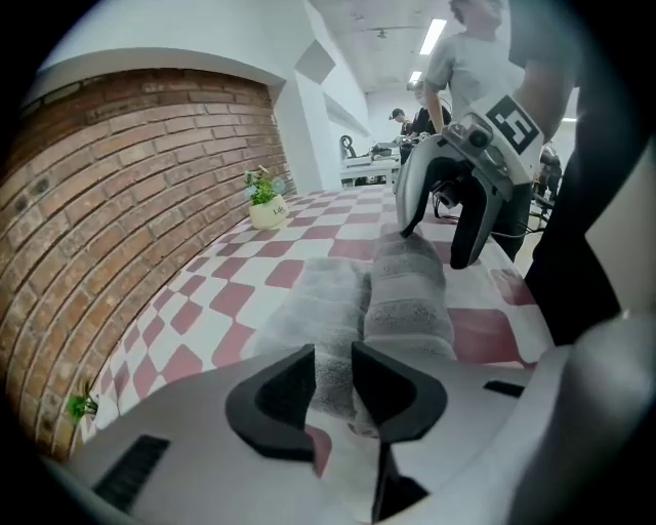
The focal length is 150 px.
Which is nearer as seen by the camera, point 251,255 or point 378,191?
point 251,255

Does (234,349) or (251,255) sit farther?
(251,255)

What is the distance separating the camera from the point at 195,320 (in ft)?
0.686

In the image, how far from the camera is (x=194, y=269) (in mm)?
360

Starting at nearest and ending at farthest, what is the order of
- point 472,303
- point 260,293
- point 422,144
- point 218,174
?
1. point 422,144
2. point 472,303
3. point 260,293
4. point 218,174

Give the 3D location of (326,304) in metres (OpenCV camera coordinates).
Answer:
(-0.006, 0.047, 0.183)

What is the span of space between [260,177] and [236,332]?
42.3 cm

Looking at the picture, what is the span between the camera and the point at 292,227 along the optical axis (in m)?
0.419

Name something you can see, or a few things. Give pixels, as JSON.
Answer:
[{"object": "towel", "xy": [405, 296]}]

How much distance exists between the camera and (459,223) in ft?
0.437

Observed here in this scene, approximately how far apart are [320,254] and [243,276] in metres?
0.159

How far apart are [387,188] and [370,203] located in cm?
19.9

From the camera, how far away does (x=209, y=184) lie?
450 mm

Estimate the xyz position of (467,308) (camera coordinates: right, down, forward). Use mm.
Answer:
(161, 51, 144)

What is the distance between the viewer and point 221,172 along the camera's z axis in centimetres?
48.9

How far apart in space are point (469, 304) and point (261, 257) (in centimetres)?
37.0

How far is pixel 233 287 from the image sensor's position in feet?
0.852

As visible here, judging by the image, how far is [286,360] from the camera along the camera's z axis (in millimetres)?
79
